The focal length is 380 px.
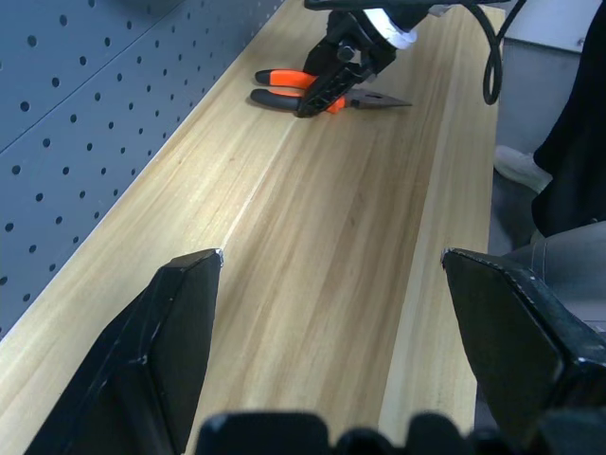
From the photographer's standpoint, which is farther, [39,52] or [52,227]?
[52,227]

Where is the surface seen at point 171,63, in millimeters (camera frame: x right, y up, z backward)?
(-109, 139, -305)

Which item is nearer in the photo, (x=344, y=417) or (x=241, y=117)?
(x=344, y=417)

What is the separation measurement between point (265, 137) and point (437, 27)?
0.31 metres

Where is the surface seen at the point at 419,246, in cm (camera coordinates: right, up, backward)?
(9.0, -1.3, -28.7)

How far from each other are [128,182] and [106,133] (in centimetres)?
5.1

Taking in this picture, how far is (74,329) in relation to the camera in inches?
9.35

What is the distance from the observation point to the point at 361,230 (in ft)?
0.96

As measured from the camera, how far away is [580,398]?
6.1 centimetres

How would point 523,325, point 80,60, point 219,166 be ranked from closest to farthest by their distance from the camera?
point 523,325
point 80,60
point 219,166

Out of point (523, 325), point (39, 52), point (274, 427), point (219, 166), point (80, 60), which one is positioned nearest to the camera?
point (274, 427)

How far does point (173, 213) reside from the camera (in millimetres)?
292

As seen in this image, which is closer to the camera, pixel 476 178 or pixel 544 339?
pixel 544 339

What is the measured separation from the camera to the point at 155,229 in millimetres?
282

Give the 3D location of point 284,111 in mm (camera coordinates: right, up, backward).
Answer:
(-19, 118, -370)

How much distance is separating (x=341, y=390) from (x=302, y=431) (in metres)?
0.19

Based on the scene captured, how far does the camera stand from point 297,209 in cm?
30.2

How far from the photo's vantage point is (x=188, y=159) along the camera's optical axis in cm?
32.5

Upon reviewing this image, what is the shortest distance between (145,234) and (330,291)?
145mm

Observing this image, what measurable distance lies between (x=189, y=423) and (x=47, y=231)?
21.9 centimetres

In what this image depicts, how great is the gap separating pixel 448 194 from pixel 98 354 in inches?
12.07

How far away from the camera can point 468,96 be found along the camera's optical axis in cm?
40.2

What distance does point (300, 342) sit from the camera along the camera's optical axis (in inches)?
9.47
